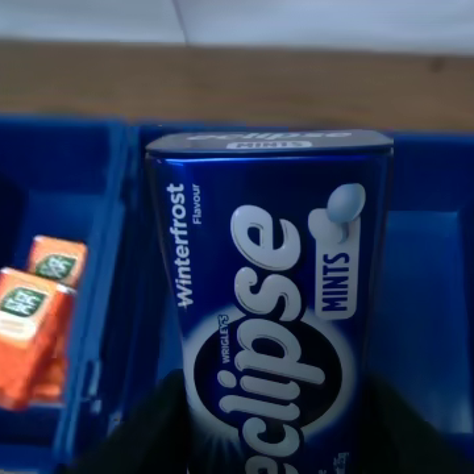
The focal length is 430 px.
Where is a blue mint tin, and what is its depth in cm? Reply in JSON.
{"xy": [269, 198], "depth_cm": 6.5}
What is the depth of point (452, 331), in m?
0.256
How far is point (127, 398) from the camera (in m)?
0.210
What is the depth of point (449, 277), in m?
0.267
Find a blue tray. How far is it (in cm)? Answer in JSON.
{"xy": [17, 178], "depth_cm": 26.0}
